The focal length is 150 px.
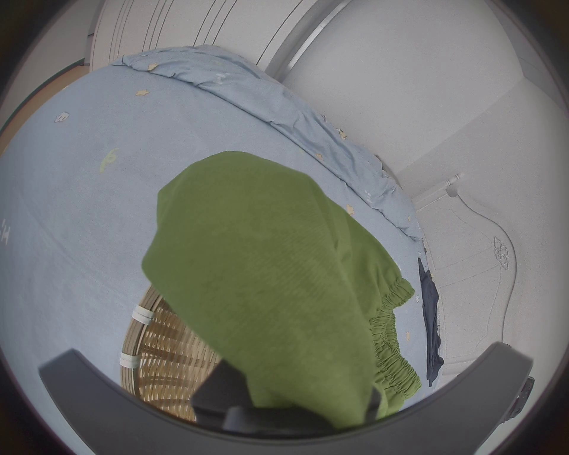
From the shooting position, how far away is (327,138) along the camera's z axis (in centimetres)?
44.1

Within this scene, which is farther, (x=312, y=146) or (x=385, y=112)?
(x=385, y=112)

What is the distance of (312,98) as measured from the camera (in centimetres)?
104.9

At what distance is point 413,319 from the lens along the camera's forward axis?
408mm

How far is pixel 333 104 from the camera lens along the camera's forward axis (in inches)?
41.55

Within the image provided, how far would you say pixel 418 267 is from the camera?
641 mm

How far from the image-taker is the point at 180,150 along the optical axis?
0.659 feet

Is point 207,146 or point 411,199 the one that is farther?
point 411,199

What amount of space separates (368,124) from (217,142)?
1.473 m

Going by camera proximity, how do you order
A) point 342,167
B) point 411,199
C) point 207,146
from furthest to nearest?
point 411,199, point 342,167, point 207,146

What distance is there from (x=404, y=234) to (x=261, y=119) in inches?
33.46

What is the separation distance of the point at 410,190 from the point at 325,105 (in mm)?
1161

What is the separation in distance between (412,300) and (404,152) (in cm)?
153.0

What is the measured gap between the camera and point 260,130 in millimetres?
346

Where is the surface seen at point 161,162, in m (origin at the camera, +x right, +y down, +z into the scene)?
(-0.178, -0.095, 0.176)

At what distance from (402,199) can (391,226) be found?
0.846ft

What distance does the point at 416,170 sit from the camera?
124.5 centimetres

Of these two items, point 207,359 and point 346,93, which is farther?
point 346,93

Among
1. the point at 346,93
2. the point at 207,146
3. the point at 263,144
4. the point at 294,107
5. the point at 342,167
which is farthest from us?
the point at 346,93

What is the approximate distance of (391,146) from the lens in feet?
4.042

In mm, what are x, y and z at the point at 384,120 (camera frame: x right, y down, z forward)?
(905, -973, 1055)

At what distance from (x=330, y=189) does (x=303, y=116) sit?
10.07 inches

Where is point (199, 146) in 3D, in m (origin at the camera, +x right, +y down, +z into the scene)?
(-0.144, -0.140, 0.225)
